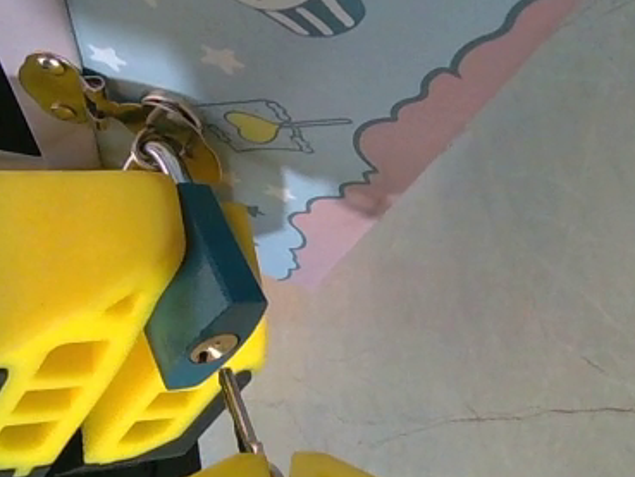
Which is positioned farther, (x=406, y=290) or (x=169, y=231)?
(x=406, y=290)

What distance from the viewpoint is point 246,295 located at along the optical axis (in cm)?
10.0

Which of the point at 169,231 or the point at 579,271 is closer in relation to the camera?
the point at 169,231

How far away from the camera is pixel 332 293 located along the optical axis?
0.29 m

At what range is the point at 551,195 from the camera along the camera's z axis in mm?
164

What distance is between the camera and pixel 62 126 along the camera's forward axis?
0.12 meters

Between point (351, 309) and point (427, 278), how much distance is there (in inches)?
2.35

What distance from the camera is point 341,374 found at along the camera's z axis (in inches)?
10.72

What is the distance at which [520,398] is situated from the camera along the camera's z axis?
168 mm

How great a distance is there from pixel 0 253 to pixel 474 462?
13.4 cm

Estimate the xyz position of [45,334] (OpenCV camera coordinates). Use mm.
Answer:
(-40, 14, 97)

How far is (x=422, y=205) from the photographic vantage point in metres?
0.22

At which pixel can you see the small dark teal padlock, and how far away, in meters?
[200,276], 0.102 meters

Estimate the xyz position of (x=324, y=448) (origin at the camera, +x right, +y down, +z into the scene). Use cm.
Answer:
(0.3, 8.7, 28.0)

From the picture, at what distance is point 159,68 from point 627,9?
0.339 feet

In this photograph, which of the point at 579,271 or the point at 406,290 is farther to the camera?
the point at 406,290

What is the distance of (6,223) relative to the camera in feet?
0.34
